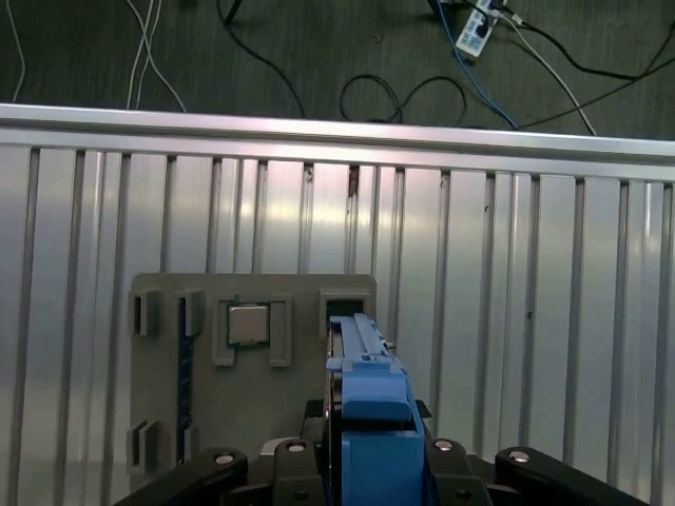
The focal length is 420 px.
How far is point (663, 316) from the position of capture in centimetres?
36.5

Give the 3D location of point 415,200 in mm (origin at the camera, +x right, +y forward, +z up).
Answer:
(70, 366, 50)

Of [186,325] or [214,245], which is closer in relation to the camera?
[186,325]

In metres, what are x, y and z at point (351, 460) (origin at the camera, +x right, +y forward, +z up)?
(0.004, 0.108, -0.053)

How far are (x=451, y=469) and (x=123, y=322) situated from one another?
338 millimetres

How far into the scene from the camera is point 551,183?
14.44 inches

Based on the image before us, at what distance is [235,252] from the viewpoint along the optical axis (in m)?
0.365

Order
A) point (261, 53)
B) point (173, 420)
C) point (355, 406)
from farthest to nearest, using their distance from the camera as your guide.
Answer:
point (261, 53), point (173, 420), point (355, 406)

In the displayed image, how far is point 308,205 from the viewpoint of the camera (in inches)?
14.54

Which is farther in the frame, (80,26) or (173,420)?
(80,26)

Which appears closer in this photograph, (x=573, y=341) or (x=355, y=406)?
(x=355, y=406)

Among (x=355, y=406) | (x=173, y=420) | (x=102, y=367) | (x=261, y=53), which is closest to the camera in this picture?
(x=355, y=406)

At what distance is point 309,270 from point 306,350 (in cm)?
6.8

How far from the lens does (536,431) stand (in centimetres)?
36.1

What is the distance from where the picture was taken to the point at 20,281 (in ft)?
1.185

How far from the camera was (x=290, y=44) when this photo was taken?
1214mm

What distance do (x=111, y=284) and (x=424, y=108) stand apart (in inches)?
42.16

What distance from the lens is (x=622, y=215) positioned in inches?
14.51

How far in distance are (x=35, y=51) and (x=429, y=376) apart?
1.479 m

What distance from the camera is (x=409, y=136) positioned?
36.5 cm

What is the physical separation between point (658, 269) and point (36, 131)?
562 millimetres

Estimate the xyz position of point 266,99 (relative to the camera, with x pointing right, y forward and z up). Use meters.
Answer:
(-0.199, 1.212, 0.459)

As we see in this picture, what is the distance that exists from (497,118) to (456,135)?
0.978 meters
